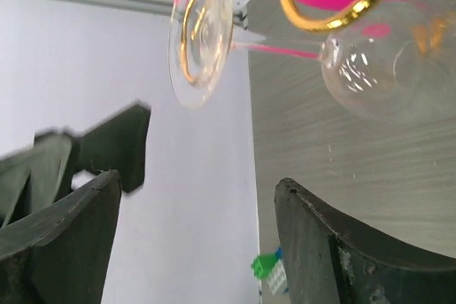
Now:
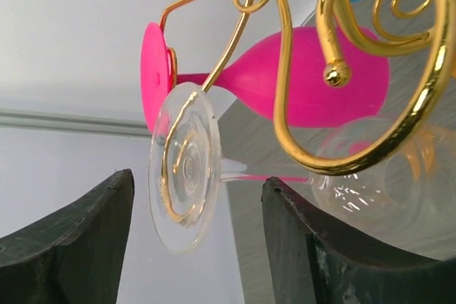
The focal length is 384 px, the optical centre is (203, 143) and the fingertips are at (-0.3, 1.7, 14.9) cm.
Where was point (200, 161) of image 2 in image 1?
[215, 28]
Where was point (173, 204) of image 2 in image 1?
[188, 66]
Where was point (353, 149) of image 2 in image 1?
[366, 30]
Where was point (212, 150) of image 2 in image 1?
[226, 17]
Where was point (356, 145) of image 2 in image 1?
[370, 27]
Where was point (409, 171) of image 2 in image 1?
[415, 57]
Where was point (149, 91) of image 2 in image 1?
out of view
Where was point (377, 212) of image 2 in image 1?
[379, 93]
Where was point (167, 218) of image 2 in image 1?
[182, 78]
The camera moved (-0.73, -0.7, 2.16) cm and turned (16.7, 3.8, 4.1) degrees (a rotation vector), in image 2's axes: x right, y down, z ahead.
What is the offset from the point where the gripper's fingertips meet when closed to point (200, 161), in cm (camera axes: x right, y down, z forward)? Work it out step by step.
Same point in image 1: (215, 28)
Lens distortion: small
Without the rotation = (215, 28) rotated by (-16.7, -3.8, -4.1) degrees = (185, 143)
Parallax in y = 143 - 161 = -18 px
Pixels from centre = 143 - 143 = 0 px
Depth = (focal length · move down - pixels from centre · move ahead) / parallax = (384 · (-0.7) - 0 · 2.16) / (-18) = (-268.8 - 0) / (-18) = -268.8 / (-18) = 14.9 cm
Right of the camera = (x - centre x) · depth / focal length = (200 - 203) · 14.9 / 384 = -0.1 cm
Down from the camera = (y - centre y) · depth / focal length = (161 - 143) · 14.9 / 384 = 0.7 cm
From the fingertips = (right, down, depth) - fingertips = (-0.1, 0.7, 14.9) - (-0.3, 1.7, 14.9) = (0.2, -1.0, 0.0) cm
Between the fingers? maybe
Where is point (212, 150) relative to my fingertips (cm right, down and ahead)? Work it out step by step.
Same point in image 1: (226, 17)
Lens distortion: small
Without the rotation = (226, 17) rotated by (-16.7, -3.8, -4.1) degrees = (195, 133)
Parallax in x = 195 - 212 = -17 px
Pixels from centre = 195 - 203 = -8 px
Depth = (focal length · move right - pixels from centre · move ahead) / parallax = (384 · (-0.73) - (-8) · 2.16) / (-17) = (-280.32 - (-17.28)) / (-17) = -263.04 / (-17) = 15.5 cm
Right of the camera = (x - centre x) · depth / focal length = (212 - 203) · 15.5 / 384 = 0.4 cm
Down from the camera = (y - centre y) · depth / focal length = (150 - 143) · 15.5 / 384 = 0.3 cm
From the fingertips = (right, down, depth) - fingertips = (0.4, 0.3, 15.5) - (-0.3, 1.7, 14.9) = (0.7, -1.4, 0.6) cm
Between the fingers? maybe
